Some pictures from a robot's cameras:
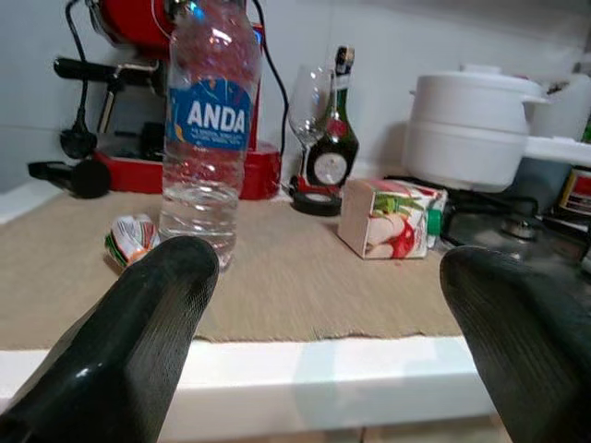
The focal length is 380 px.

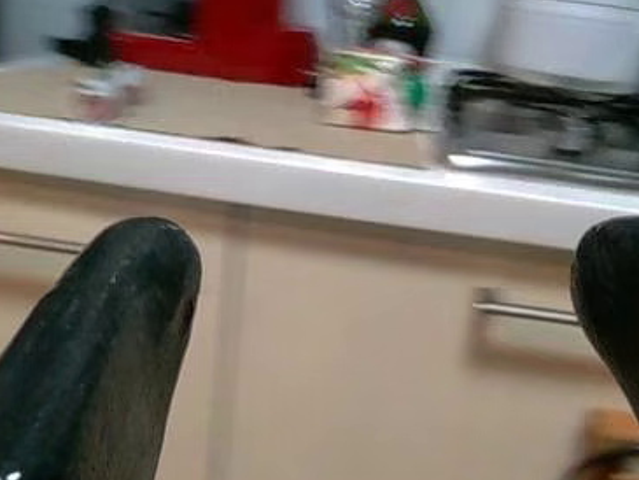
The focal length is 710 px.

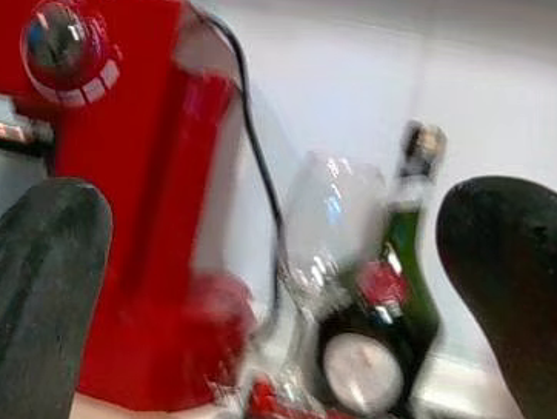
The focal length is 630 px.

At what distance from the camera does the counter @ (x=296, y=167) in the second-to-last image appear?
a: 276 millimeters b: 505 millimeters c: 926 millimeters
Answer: b
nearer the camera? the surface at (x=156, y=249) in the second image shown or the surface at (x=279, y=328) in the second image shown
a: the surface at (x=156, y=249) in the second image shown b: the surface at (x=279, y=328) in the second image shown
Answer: a
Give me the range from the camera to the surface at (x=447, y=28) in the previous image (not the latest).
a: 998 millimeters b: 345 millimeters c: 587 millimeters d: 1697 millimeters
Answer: a
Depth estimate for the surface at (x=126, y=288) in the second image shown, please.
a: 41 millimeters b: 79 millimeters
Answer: b
